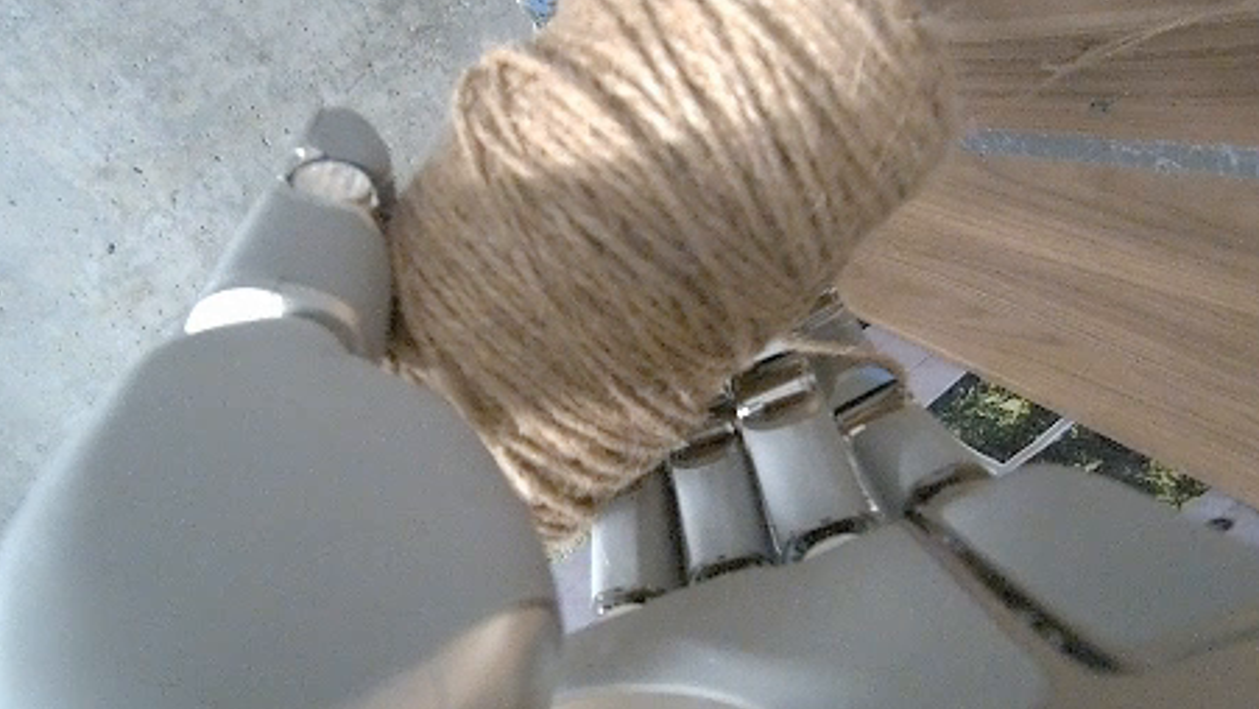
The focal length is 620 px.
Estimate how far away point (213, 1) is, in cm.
70.8
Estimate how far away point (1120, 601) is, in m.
0.06
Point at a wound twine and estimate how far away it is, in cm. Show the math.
Position in the image: (682, 146)
Edge pixels: (504, 48), (803, 314)
Apparent size = √((803 − 504)² + (314 − 48)²) = 400 px
True size ≈ 5.8 cm
Depth = focal length × true size ÷ apparent size = 620 × 5.8 ÷ 400 = 9.0 cm
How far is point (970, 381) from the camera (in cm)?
68.1
